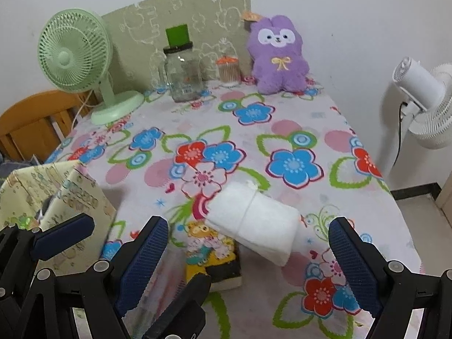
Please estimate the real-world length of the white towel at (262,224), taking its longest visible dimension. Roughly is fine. 9 centimetres
